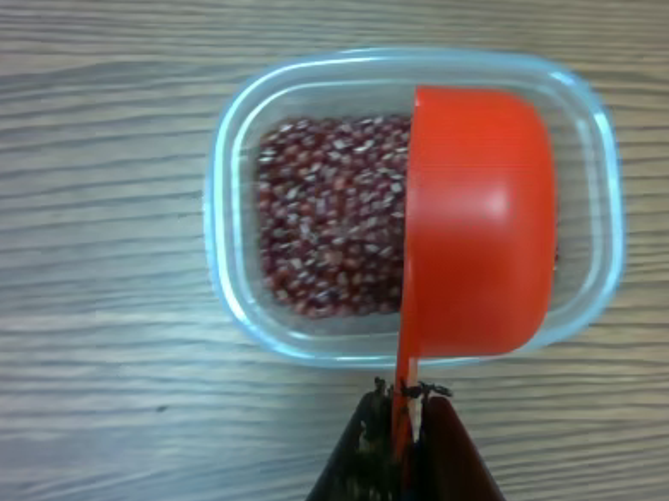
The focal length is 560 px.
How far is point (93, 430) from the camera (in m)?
0.249
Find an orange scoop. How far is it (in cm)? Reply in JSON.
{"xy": [483, 194], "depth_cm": 10.0}
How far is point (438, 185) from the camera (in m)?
0.101
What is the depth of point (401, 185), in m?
0.246
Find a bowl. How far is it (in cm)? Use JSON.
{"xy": [361, 82], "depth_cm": 21.8}
